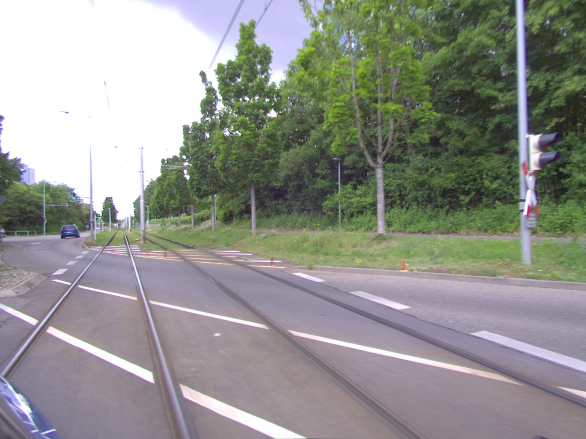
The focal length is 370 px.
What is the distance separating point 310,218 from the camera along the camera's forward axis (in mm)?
24541

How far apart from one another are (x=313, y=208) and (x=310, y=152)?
14.9 ft

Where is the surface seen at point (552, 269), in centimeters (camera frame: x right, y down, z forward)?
(517, 96, 706)

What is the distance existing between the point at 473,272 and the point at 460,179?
8420mm

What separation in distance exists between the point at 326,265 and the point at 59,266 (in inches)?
395

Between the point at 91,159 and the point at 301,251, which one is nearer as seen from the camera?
the point at 301,251

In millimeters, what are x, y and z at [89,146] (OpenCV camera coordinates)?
(-16847, -5870, 31079)

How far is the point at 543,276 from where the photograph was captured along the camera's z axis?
22.7 ft

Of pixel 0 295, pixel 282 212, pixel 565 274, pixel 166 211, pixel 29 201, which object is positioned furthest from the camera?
pixel 29 201

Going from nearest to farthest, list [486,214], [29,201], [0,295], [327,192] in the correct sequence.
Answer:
[0,295] < [486,214] < [327,192] < [29,201]

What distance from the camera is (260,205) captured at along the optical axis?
3567 cm

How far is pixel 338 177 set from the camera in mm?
20576

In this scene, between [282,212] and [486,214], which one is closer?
[486,214]

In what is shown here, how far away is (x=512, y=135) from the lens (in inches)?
519

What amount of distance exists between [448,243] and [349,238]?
3.86 metres

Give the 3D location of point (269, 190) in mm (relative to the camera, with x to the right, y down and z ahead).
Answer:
(-1954, -2385, 31200)

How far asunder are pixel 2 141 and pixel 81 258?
23.9 metres

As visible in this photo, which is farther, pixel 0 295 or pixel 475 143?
pixel 475 143

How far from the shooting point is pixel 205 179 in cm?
3150

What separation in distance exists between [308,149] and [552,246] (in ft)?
52.4

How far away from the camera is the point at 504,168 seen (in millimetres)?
13495

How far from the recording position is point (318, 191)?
23.9 metres

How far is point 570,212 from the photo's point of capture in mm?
11377
